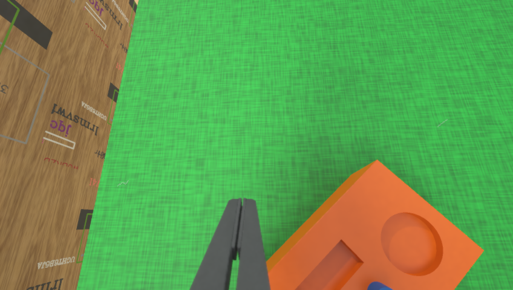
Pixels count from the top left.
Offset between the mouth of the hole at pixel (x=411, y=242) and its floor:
0.5 cm
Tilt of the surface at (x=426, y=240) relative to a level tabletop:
0 deg
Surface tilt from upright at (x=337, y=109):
90 deg
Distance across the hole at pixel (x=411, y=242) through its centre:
3.2 cm
